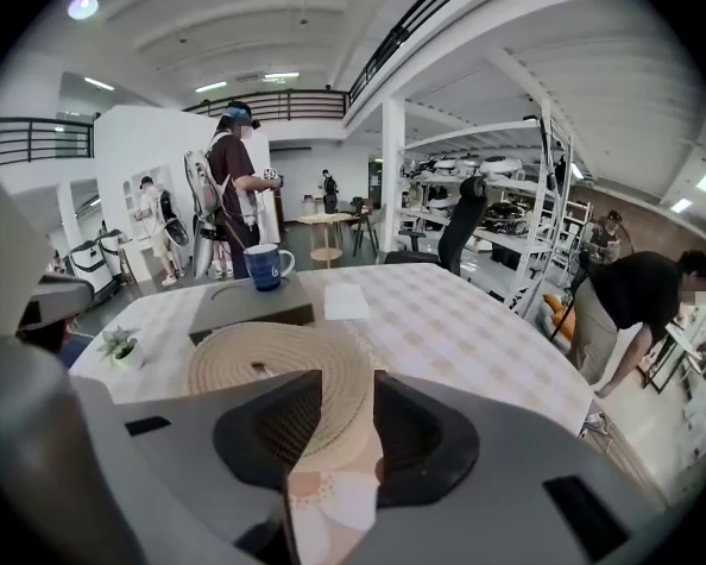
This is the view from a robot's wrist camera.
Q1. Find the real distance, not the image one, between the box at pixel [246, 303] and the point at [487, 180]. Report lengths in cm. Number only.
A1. 166.2

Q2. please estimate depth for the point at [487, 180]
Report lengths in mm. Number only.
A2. 1073

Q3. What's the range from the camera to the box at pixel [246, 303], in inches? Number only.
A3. 13.0

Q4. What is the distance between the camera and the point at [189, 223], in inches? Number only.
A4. 98.1

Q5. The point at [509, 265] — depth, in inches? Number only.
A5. 66.4

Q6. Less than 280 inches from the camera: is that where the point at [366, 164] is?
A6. yes

